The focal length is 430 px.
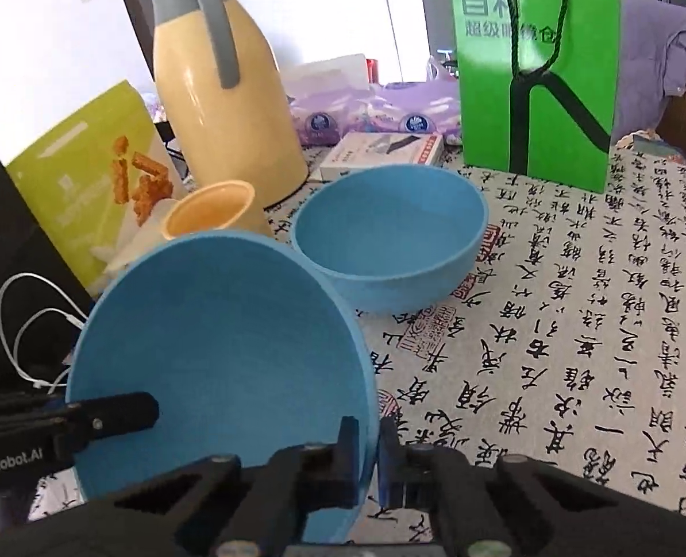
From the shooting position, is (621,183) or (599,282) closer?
(599,282)

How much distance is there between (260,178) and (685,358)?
44.6 centimetres

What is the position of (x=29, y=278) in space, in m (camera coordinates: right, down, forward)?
(-0.303, -0.010, 0.331)

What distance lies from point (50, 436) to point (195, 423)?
0.074 metres

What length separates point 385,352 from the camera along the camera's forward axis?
0.306m

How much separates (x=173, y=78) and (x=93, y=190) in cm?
15.4

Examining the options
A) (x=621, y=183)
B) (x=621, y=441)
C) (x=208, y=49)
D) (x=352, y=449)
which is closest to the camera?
(x=352, y=449)

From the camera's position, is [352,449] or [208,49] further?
[208,49]

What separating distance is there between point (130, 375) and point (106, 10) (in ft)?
8.962

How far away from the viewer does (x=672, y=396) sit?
8.71 inches

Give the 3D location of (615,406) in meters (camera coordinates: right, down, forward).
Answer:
(0.179, 0.080, 0.230)

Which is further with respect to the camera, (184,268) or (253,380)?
(253,380)

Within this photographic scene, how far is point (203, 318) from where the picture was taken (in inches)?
7.26

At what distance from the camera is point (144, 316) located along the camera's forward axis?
173 millimetres

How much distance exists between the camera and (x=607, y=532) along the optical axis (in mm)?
49

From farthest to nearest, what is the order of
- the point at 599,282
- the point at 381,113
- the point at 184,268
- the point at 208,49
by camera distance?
the point at 381,113 → the point at 208,49 → the point at 599,282 → the point at 184,268

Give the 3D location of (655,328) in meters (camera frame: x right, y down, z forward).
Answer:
(0.240, 0.032, 0.263)

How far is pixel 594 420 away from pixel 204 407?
0.232 meters

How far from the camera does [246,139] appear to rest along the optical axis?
1.427 ft

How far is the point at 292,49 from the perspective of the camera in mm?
2830

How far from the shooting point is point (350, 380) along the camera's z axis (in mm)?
161

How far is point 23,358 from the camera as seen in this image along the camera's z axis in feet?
1.056

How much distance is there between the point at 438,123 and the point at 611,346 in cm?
34.1
